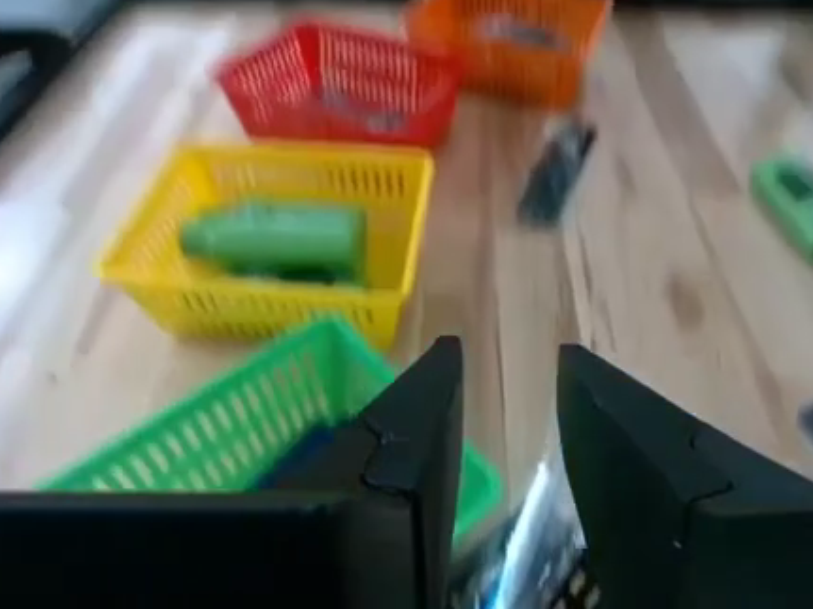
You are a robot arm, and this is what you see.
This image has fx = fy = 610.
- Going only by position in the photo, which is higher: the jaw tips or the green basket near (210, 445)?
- The jaw tips are higher in the photo.
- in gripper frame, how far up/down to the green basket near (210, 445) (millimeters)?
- Shift 119 millimeters down.
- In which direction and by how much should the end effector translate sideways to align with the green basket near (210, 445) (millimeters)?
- My estimate is 129 millimeters left.
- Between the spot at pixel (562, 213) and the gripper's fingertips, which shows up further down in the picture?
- The gripper's fingertips are further down in the picture.
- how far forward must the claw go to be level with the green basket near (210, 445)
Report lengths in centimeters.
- It's 14.7 centimeters.
